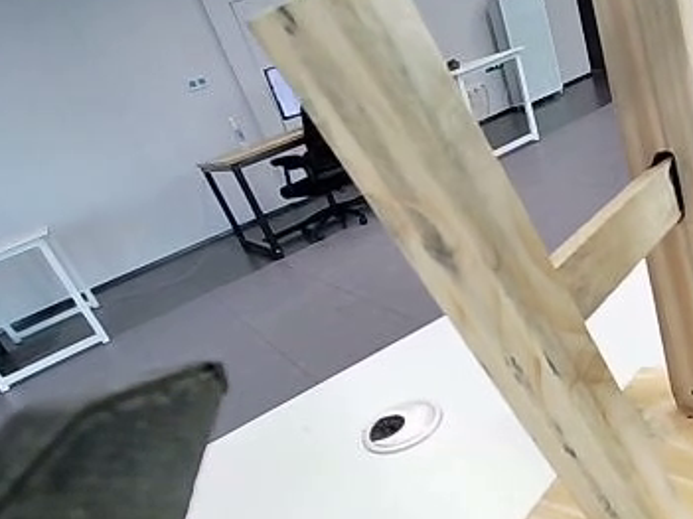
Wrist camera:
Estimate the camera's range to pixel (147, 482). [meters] Around 0.075 meters.
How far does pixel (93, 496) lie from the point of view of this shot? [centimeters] I'd estimate 6.6 centimeters.
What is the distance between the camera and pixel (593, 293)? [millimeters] Looks like 193 millimeters.
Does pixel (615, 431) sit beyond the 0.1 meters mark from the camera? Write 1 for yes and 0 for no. 1
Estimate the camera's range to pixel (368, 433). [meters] 0.410 meters or so.
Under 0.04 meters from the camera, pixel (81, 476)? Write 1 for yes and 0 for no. 0
